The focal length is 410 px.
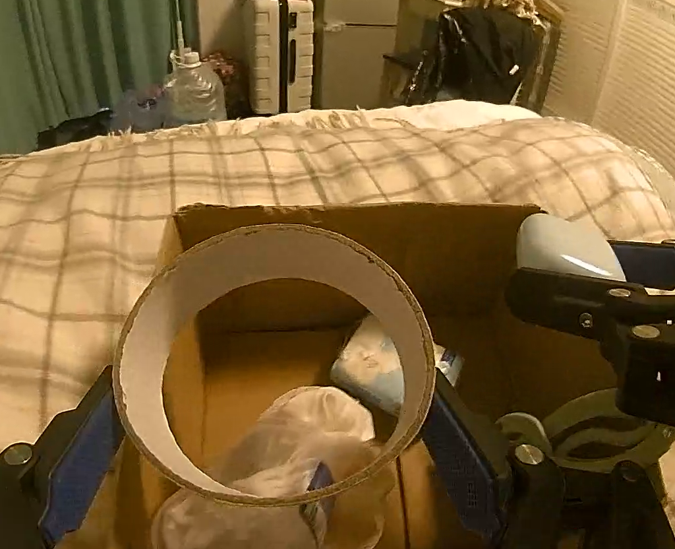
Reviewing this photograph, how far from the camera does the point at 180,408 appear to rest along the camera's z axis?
174mm

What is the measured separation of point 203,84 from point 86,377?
1495 millimetres

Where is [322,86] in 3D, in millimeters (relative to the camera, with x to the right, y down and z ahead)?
(-49, -912, 1825)

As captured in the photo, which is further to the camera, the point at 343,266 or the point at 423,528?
the point at 423,528

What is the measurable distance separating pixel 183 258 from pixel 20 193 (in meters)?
0.325

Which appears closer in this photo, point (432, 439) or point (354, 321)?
point (432, 439)

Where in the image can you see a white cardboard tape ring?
[157,338]

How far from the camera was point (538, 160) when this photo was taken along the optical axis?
1.172ft

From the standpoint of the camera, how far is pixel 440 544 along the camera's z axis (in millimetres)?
193

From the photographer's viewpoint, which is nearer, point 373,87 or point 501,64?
point 501,64

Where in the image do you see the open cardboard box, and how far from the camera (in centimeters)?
(354, 224), 21.3 centimeters

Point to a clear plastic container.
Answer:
(248, 523)

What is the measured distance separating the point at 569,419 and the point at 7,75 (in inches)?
81.63

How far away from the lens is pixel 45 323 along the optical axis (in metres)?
0.209

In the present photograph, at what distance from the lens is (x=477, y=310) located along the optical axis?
0.941 feet

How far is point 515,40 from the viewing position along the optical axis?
3.724ft

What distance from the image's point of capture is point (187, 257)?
11.1cm

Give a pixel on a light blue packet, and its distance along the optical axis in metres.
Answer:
[370,365], 0.238 metres

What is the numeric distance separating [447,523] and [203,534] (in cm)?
15.5

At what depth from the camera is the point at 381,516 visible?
0.586 ft

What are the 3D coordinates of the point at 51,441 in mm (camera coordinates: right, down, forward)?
(-59, 36, 64)
